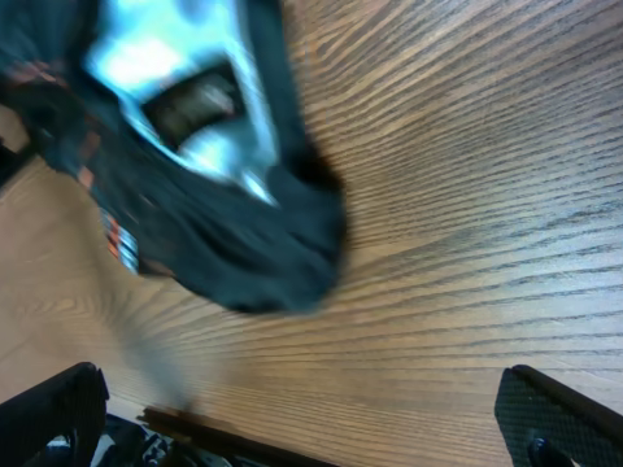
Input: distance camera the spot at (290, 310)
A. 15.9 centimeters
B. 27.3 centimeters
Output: B. 27.3 centimeters
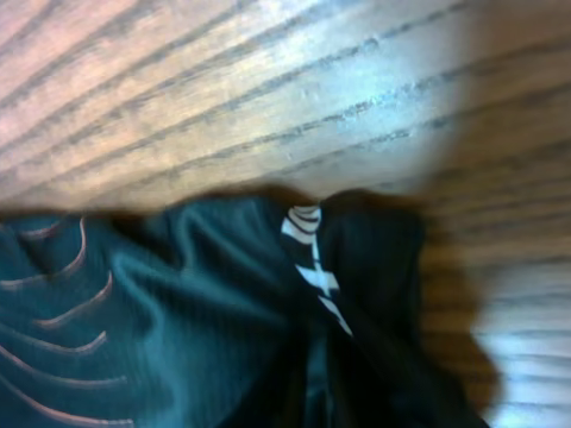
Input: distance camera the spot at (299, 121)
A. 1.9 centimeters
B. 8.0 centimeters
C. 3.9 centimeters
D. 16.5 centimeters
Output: B. 8.0 centimeters
